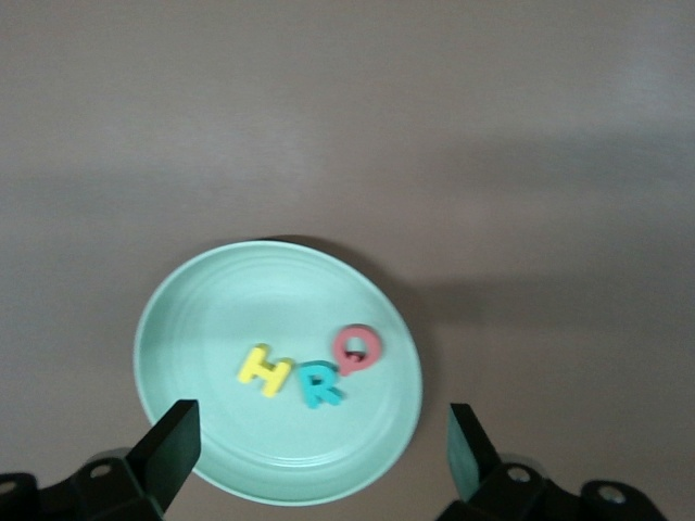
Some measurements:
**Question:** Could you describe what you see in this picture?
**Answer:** A round mint-green plate sits on a plain greyish-brown surface, holding three colourful letter-shaped pieces: a yellow H, a blue R and a pinkish-red one that looks like a Q. Two dark gripper fingers reach in from the bottom corners, and soft shadows fall across the surface.

**Question:** quick check: the glossy round mint plate at column 184, row 314 left or right of the tool tip
**Answer:** left

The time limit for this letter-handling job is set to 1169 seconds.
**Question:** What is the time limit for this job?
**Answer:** The time limit is 1169 seconds.

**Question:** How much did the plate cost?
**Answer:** I can't tell the plate's price from a photo.

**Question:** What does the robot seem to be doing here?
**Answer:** It seems to be positioning its open gripper near the plate of letters, perhaps to pick something up or having just put it down.

